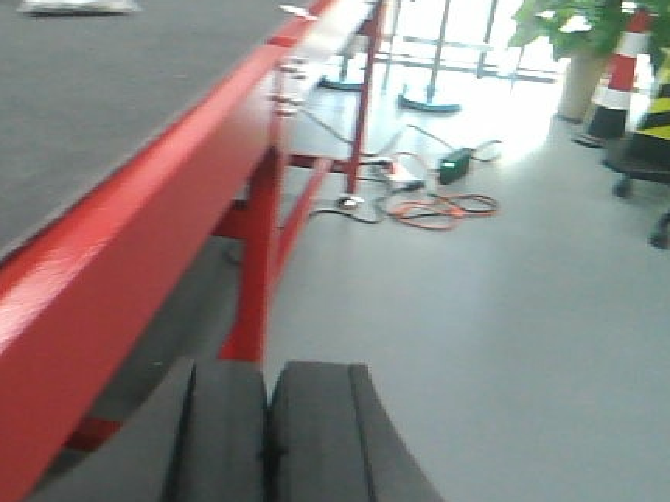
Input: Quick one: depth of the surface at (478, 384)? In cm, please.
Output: 190.2 centimetres
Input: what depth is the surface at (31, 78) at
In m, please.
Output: 0.660 metres
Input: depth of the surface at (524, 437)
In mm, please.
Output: 1745 millimetres
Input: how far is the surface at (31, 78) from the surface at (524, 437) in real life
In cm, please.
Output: 139.4 centimetres
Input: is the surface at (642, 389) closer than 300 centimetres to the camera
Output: yes
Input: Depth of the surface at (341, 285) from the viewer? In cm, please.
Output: 226.1 centimetres
